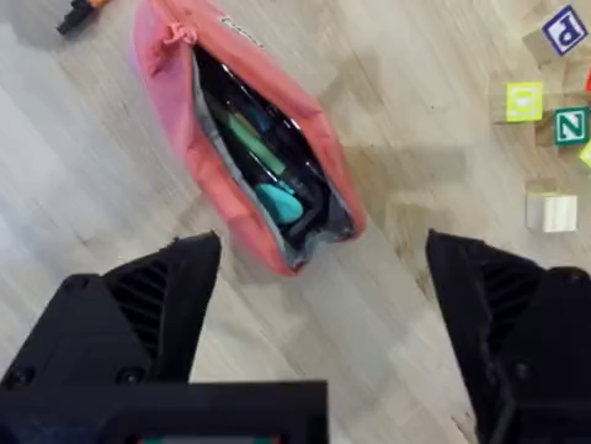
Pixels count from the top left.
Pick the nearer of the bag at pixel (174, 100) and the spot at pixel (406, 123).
the bag at pixel (174, 100)
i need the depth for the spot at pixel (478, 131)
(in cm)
approximately 38.4 centimeters
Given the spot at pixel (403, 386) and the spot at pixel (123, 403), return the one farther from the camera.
the spot at pixel (403, 386)
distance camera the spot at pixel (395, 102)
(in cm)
approximately 37.8 centimeters
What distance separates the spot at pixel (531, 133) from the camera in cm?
approximately 38.6 centimeters
